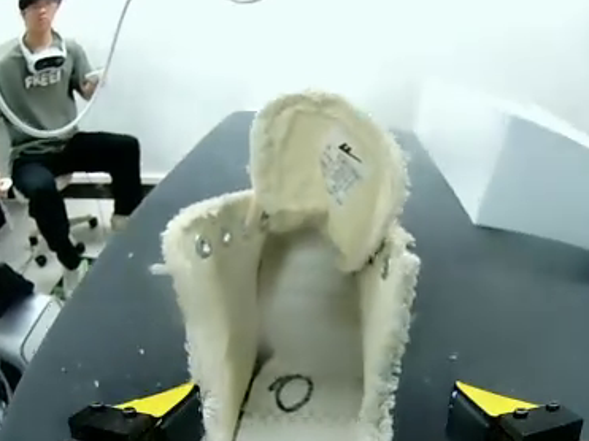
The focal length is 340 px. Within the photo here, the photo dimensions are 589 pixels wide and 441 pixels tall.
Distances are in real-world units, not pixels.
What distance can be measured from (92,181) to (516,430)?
209.7 cm

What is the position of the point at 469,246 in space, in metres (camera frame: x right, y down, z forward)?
(0.180, 0.023, 0.316)

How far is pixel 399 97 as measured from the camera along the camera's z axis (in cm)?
140.6

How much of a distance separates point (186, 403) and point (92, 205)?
195.5 cm

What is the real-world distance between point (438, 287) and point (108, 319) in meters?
0.257

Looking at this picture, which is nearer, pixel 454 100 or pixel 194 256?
pixel 194 256

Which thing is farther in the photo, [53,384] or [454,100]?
[454,100]

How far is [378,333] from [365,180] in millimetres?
73

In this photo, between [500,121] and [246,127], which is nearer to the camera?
[500,121]

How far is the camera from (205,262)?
0.140 metres

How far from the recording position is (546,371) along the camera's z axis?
0.180 meters

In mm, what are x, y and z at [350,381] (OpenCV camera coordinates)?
(30, 88, 168)

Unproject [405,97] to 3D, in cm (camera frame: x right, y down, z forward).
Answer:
(48.3, -57.3, 139.9)

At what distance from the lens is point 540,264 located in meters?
0.303

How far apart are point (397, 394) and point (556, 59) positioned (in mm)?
1752

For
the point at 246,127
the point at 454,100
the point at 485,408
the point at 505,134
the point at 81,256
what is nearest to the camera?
the point at 485,408

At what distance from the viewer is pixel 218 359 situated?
0.421 ft

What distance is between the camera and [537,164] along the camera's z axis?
30.4 centimetres

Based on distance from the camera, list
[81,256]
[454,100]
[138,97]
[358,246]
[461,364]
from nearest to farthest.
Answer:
[358,246], [461,364], [454,100], [81,256], [138,97]

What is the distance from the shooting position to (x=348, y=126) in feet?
0.512

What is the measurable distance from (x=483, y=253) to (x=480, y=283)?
55mm

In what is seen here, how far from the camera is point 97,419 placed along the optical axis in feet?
0.209

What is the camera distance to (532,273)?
0.286m
